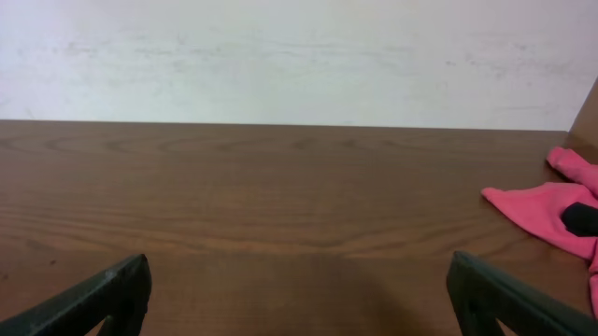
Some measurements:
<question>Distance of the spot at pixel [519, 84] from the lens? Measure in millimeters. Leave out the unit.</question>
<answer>561</answer>
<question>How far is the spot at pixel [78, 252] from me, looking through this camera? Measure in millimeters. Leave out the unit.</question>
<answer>317</answer>
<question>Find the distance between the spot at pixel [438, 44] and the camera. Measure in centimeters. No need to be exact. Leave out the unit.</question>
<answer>53</answer>
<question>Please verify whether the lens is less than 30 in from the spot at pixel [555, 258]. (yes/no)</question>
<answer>Yes</answer>
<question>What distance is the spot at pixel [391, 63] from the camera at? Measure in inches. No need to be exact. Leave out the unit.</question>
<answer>22</answer>
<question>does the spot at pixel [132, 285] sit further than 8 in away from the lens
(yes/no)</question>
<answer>No</answer>
